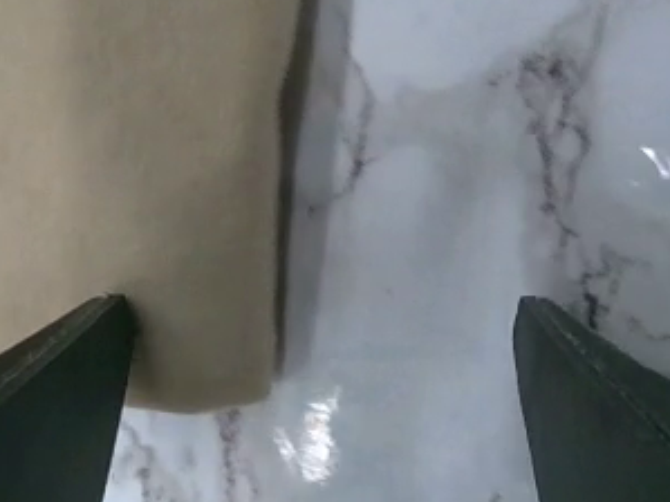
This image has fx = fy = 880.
(1) What's the camera's distance to pixel <5, 361>? Report lengths in centimetres. No need to be exact. Tell me briefly.
Solution: Approximately 11 centimetres.
(2) Is pixel <630, 467> further back in the scene than pixel <420, 449>? Return a boolean.
Solution: False
(3) If you measured straight from pixel <420, 449> to pixel <178, 348> with a ruler, what would you get? Report lengths in centimetres. No need to be exact. Answer in a sentence.
Solution: My estimate is 5 centimetres.
(4) Does the gap between the lens and pixel <128, 384> exceed 10 centimetres? Return a boolean.
Solution: True
(5) So how far away from us is pixel <256, 456> in this picture? Report lengths in centimetres. No need to be exact. Answer in a sentence.
Solution: Its depth is about 19 centimetres.
(6) Give me the range from the camera to pixel <178, 348>. Report lengths in centimetres. No need to be exact. Tell me briefly.
Solution: About 16 centimetres from the camera.
